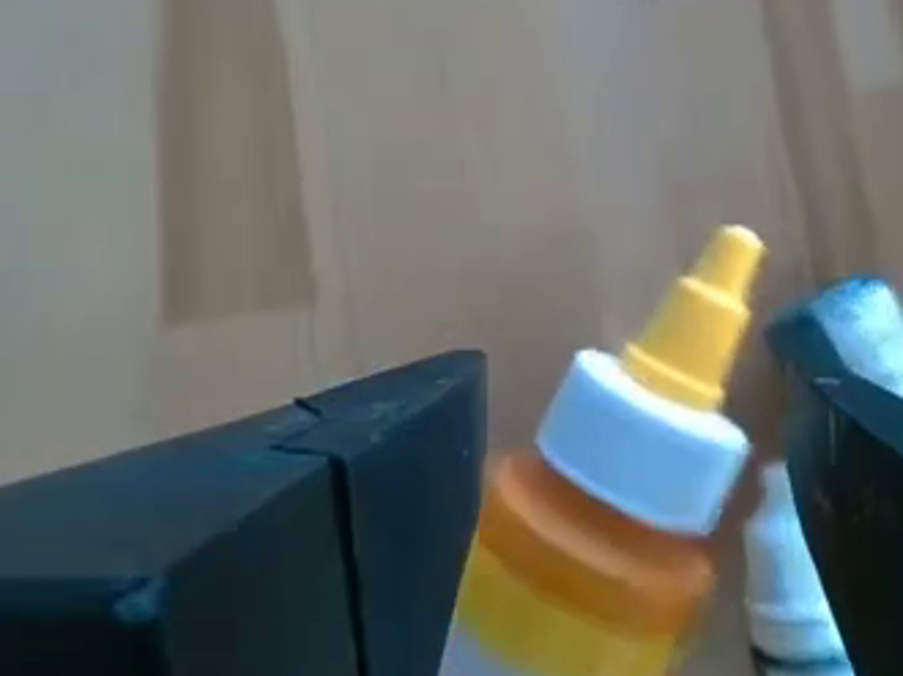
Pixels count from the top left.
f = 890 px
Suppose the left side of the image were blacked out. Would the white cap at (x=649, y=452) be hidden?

No.

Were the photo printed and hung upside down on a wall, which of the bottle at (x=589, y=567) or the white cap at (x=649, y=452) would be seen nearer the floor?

The white cap.

